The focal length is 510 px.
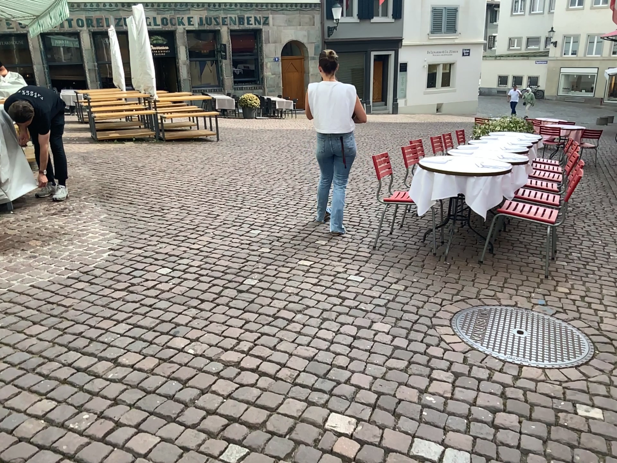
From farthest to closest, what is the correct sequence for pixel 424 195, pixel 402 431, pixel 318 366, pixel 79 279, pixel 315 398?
pixel 424 195
pixel 79 279
pixel 318 366
pixel 315 398
pixel 402 431

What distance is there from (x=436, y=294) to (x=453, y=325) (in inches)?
18.3

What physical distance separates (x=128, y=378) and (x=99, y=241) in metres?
2.13

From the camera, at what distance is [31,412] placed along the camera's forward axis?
6.73 feet

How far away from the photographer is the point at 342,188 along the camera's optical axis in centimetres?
463

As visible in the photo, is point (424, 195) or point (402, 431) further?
point (424, 195)

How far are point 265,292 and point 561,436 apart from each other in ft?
5.98

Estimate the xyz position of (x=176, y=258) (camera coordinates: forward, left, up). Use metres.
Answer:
(3.81, 0.94, -0.19)

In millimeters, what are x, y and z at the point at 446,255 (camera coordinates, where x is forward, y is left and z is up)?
(4168, -1158, -194)

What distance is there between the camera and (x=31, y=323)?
275cm

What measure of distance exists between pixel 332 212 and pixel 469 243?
1.25 m

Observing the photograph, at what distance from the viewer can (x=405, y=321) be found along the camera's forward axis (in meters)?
2.96

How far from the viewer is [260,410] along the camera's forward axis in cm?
210

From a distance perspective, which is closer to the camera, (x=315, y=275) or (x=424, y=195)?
(x=315, y=275)

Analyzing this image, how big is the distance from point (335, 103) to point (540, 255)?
83.5 inches

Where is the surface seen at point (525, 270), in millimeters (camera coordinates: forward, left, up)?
(3904, -1689, -291)

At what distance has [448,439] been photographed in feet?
6.48

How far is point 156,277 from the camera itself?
3426mm

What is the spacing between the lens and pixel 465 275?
12.3 feet

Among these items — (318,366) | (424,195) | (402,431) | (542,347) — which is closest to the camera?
(402,431)

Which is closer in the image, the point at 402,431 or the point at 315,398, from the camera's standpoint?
the point at 402,431

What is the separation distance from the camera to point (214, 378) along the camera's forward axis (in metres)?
2.30

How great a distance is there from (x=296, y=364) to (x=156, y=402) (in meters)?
0.67
